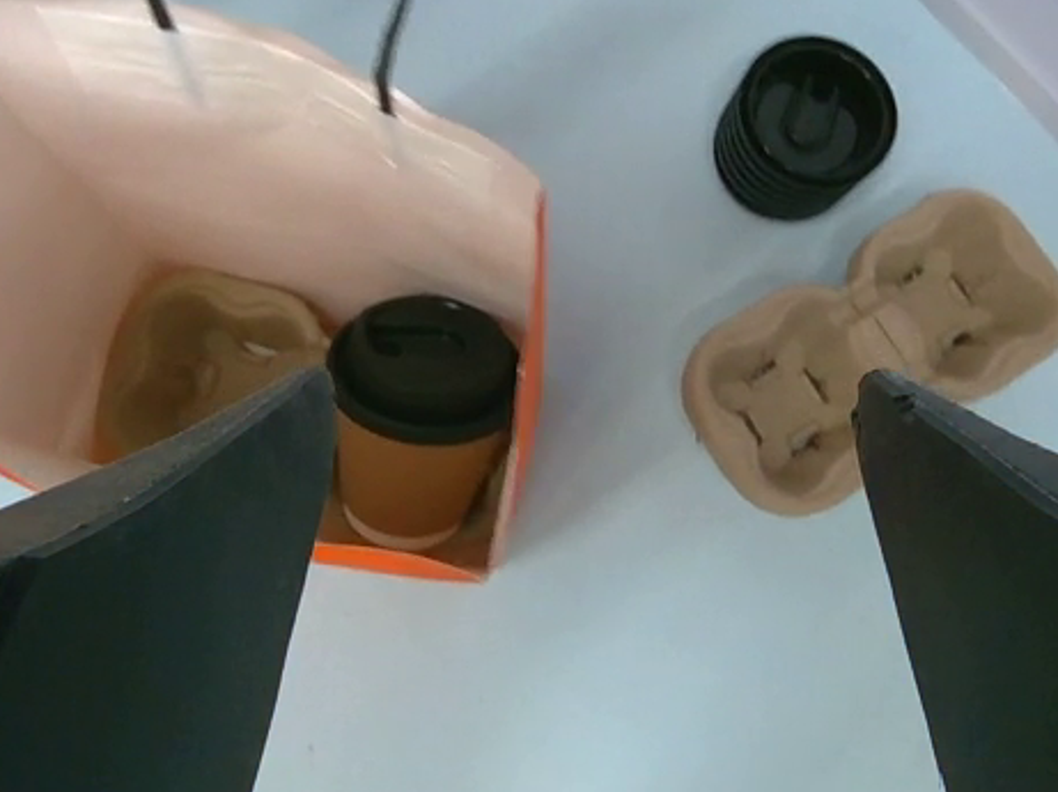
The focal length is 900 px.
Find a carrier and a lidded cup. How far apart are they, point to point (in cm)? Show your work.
Carrier: pixel (203, 361), depth ~ 47.7 cm
Lidded cup: pixel (423, 421), depth ~ 40.6 cm
Difference across the image ~ 13.4 cm
Depth difference = 47.7 - 40.6 = 7.1 cm
Distance = sqrt(difference across the image**2 + depth difference**2) = sqrt(13.4**2 + 7.1**2) = 15.2 cm
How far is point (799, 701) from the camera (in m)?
0.468
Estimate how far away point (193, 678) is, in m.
0.098
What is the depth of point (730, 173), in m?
0.520
